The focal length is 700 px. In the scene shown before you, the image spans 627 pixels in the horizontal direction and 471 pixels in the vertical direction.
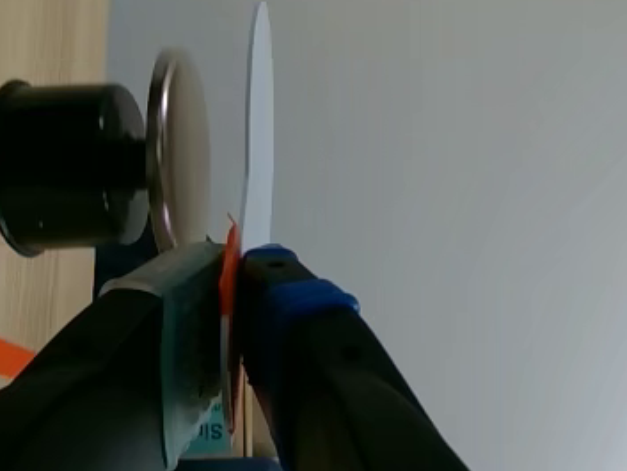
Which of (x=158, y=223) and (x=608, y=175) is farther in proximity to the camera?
(x=608, y=175)

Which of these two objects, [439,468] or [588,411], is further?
[588,411]

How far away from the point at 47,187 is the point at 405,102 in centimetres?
87.3

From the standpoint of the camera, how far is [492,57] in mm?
956

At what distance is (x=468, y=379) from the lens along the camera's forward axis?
1.150 meters

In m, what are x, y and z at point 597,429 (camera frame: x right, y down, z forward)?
(0.488, 0.333, 1.188)

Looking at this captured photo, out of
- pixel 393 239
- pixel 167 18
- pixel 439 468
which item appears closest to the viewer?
pixel 439 468

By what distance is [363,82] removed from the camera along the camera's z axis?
961 millimetres

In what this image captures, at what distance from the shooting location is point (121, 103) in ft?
0.491

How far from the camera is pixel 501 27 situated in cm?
94.0

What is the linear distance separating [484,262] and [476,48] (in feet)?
1.048

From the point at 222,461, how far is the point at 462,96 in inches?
24.79

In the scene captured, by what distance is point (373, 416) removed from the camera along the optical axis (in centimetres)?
7.6

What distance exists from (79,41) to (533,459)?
103.9cm

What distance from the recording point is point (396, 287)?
42.66 inches

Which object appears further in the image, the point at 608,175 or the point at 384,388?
the point at 608,175

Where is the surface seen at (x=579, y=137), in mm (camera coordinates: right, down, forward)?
(380, -139, 1001)

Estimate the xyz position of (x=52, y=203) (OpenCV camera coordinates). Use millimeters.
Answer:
(-54, -7, 142)

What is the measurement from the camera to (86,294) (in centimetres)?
52.0

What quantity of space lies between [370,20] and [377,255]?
34.3cm

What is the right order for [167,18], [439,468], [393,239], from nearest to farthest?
[439,468] < [167,18] < [393,239]

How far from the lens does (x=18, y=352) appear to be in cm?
40.1

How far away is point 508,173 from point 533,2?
23.6 centimetres
